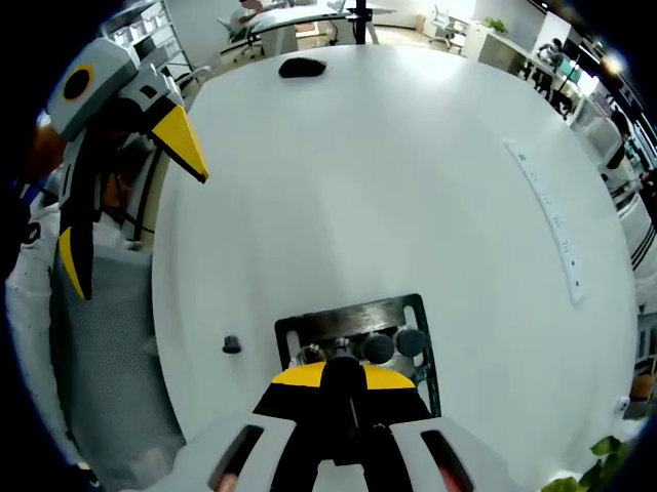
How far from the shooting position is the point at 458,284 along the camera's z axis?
19.8 centimetres

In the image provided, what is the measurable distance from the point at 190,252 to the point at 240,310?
10.0 centimetres

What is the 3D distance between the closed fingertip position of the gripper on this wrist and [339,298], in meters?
0.077

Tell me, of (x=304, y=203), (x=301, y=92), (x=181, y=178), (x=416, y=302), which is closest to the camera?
(x=416, y=302)

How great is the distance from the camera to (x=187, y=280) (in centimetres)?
20.7

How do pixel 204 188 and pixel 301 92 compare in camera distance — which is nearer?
pixel 204 188

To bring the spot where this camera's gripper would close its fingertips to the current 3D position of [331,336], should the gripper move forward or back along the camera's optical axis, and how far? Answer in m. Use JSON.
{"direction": "forward", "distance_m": 0.020}

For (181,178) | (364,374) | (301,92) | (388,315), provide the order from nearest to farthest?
(364,374) < (388,315) < (181,178) < (301,92)

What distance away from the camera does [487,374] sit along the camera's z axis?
0.170 metres

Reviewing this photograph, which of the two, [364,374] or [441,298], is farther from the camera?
[441,298]

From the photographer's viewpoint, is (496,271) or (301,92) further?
(301,92)

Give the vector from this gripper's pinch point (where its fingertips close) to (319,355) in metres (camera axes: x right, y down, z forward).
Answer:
(-0.017, 0.002, 0.012)

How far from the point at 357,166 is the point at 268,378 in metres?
0.248

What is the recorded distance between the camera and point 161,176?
1.240 m

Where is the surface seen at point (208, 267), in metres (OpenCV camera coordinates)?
(-0.143, 0.006, 0.210)

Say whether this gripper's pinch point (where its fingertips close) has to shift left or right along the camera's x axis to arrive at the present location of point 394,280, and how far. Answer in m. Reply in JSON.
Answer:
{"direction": "right", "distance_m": 0.049}

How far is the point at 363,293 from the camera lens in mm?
198

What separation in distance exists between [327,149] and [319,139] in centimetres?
2.2

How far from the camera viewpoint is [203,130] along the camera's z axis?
0.278 m

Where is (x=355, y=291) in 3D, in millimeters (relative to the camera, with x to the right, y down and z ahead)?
(16, 28, 199)

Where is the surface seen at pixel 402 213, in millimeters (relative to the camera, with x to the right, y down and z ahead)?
(68, -50, 219)

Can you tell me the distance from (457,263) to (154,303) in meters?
0.361

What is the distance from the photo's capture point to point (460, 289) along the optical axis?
0.643ft

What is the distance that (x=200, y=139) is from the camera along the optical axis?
27.1 cm

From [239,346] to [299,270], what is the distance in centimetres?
9.7

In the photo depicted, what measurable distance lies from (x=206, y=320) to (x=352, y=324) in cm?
15.7

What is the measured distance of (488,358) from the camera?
175 millimetres
